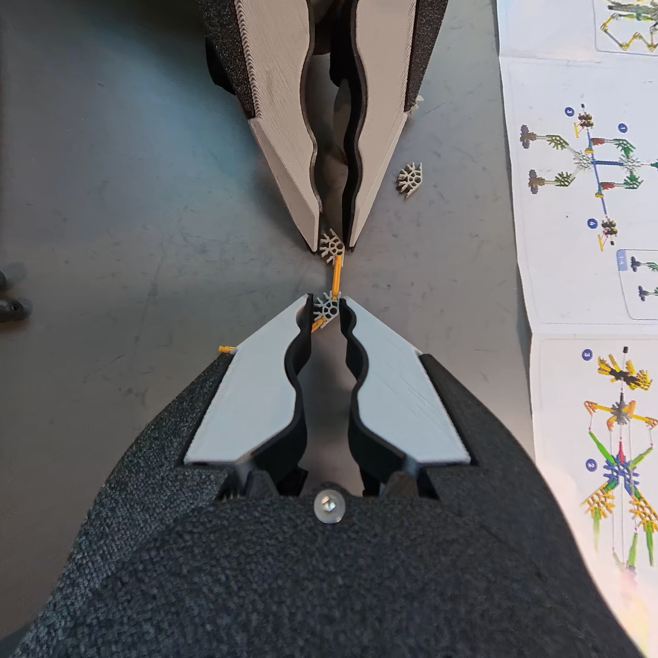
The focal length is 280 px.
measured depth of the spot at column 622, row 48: 19 cm
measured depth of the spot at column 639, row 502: 15 cm
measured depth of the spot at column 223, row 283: 15 cm
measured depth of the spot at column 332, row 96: 17 cm
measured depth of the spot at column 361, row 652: 4 cm
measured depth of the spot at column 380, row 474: 7 cm
